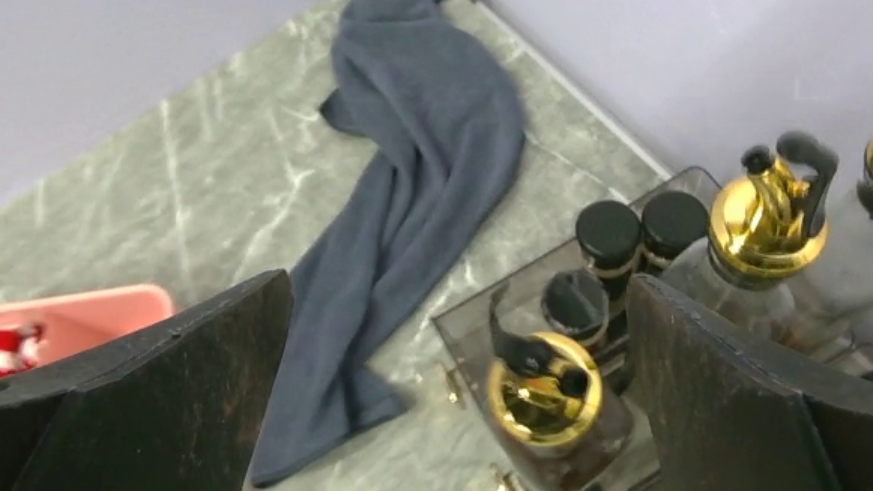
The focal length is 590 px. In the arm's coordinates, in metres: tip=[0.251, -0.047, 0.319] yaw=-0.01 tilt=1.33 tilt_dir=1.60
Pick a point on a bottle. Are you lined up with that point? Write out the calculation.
Bottle: pixel (767, 231)
Going straight down, the gripper lands at: (550, 426)
Gap right in the image ≈ 0.089 m
Gap up in the image ≈ 0.025 m
Image right, in the arm's axes = (cos(yaw), sin(yaw)) = (cos(-0.01), sin(-0.01)) = (1.000, -0.010)
Image up, in the arm's axes = (-sin(yaw), cos(yaw)) = (0.010, 1.000)
Move = gap right × image right + gap up × image up = 0.089 × (1.000, -0.010) + 0.025 × (0.010, 1.000) = (0.089, 0.024) m
New position = tip + move = (0.251, -0.047) + (0.089, 0.024) = (0.340, -0.023) m
Distance to move = √(0.089² + 0.024²) = 0.092 m
Lined up (within 0.02 m)? 0.092 ≥ 0.02, so no
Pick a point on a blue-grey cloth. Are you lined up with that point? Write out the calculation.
Blue-grey cloth: pixel (422, 90)
Going straight down, the gripper lands at: (550, 426)
Gap right in the image ≈ -0.103 m
Gap up in the image ≈ 0.297 m
Image right, in the arm's axes = (cos(yaw), sin(yaw)) = (cos(-0.01), sin(-0.01)) = (1.000, -0.010)
Image up, in the arm's axes = (-sin(yaw), cos(yaw)) = (0.010, 1.000)
Move = gap right × image right + gap up × image up = -0.103 × (1.000, -0.010) + 0.297 × (0.010, 1.000) = (-0.100, 0.298) m
New position = tip + move = (0.251, -0.047) + (-0.100, 0.298) = (0.151, 0.251) m
Distance to move = √((-0.100)² + 0.298²) = 0.314 m
Lined up (within 0.02 m)? 0.314 ≥ 0.02, so no
